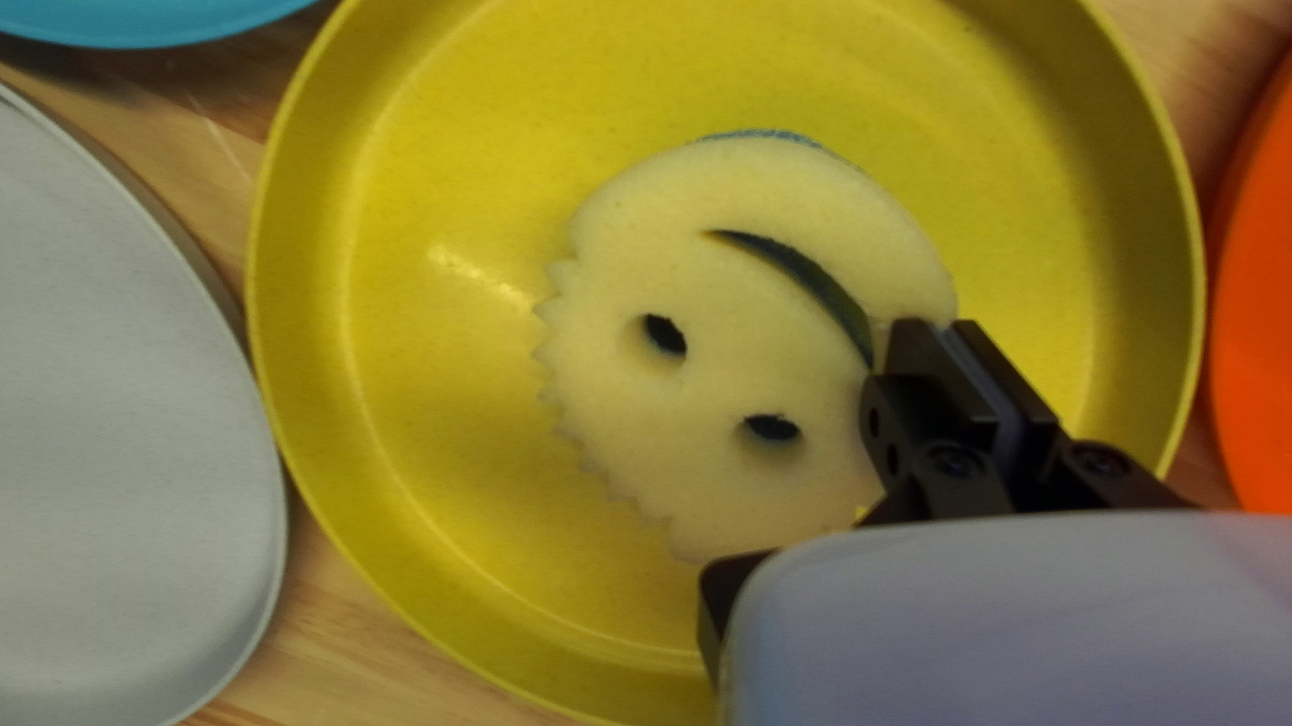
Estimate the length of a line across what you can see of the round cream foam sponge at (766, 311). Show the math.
True size ≈ 9.9 cm
Edges: (607, 480), (883, 189)
Apparent size = √((883 − 607)² + (480 − 189)²) = 401 px
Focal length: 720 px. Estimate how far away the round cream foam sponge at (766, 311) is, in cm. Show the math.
Distance from the camera = focal length × true size / apparent size = 720 × 9.9 / 401 = 17.8 cm
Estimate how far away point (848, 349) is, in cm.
15.7
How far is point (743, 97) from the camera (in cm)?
18.8
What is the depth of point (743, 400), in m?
0.17
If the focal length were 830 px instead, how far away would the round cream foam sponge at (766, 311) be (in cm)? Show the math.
Distance from the camera = focal length × true size / apparent size = 830 × 9.9 / 401 = 20.5 cm
